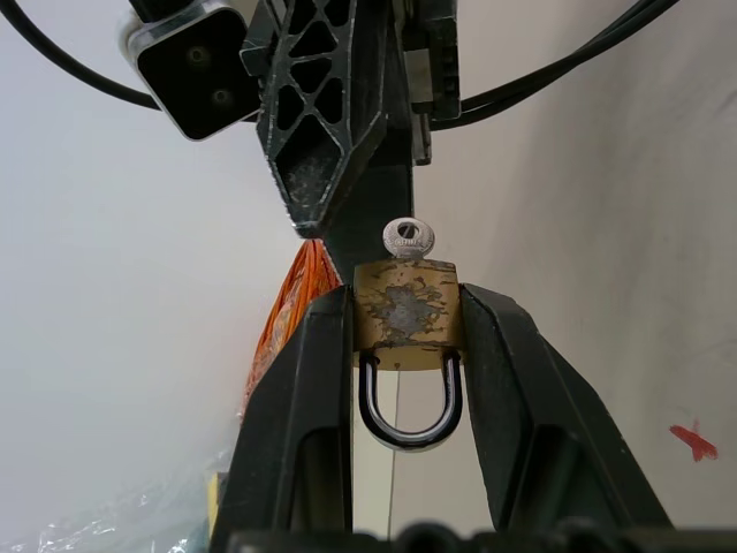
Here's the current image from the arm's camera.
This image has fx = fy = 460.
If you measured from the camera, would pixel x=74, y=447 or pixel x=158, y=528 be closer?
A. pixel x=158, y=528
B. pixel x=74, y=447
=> A.
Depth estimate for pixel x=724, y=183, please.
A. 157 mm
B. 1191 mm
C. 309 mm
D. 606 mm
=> A.
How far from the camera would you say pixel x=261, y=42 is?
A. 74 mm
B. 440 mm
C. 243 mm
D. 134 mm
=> D.
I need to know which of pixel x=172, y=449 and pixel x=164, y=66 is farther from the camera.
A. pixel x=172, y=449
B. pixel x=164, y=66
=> A.
